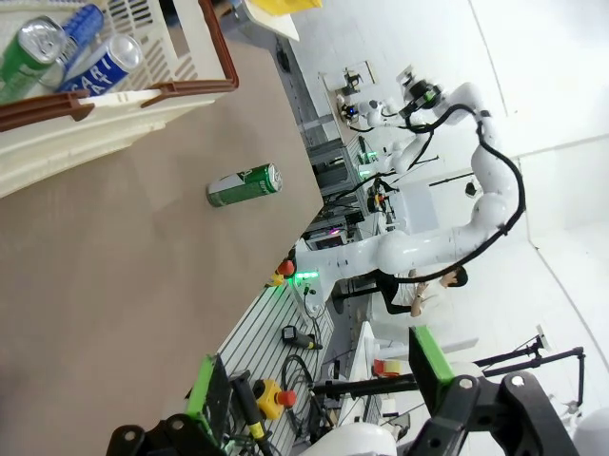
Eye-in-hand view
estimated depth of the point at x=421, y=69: 3.702 m.
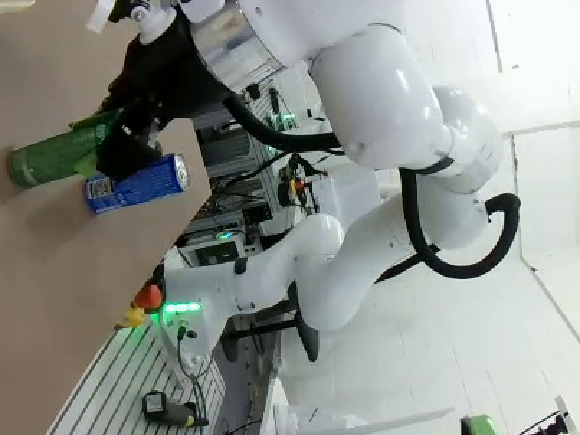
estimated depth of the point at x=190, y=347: 1.048 m.
